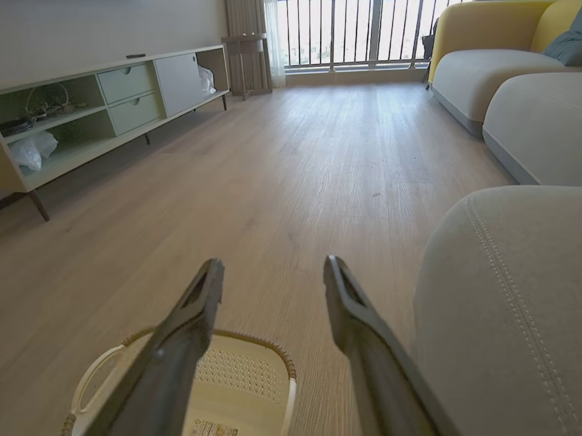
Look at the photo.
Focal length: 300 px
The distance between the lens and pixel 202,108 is 2711 mm.
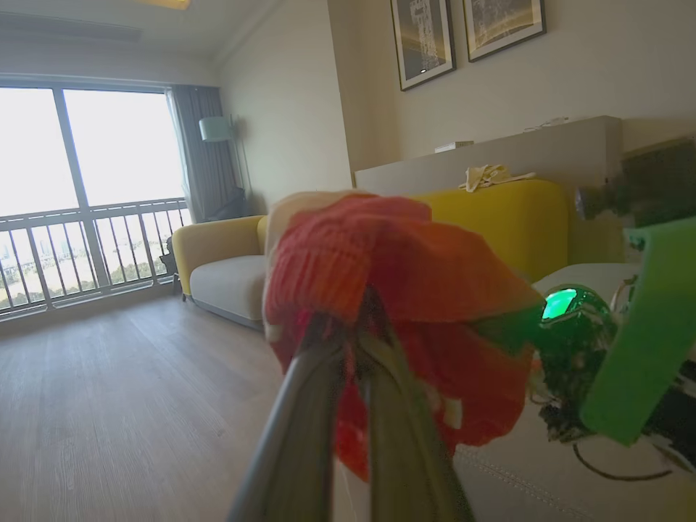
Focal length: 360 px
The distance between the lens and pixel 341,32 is 2310 mm.
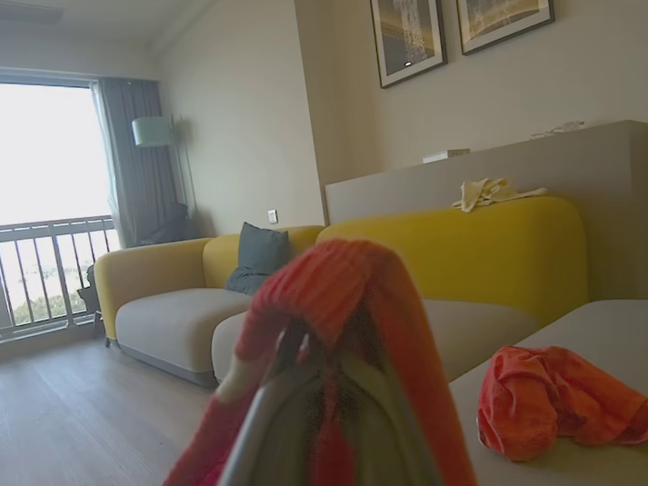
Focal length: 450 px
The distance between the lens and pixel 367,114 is 2506 mm.
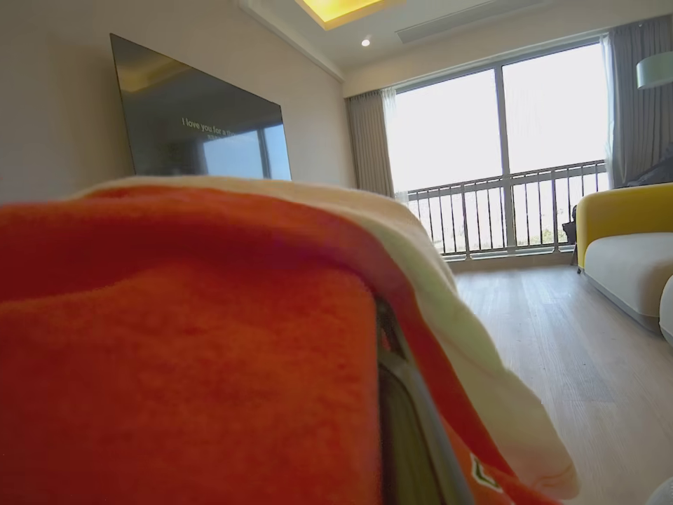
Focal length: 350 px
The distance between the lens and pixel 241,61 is 2333 mm.
